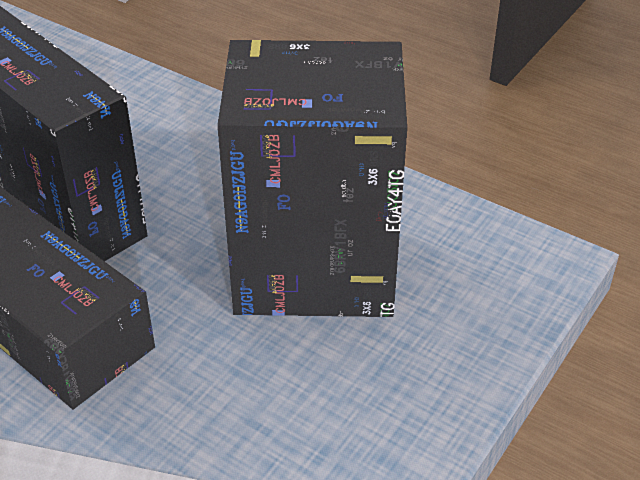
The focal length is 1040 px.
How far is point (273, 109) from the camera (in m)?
0.417
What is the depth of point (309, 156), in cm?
42.1
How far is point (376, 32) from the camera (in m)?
1.994
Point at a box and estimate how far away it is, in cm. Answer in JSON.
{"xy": [313, 175], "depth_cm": 42.8}
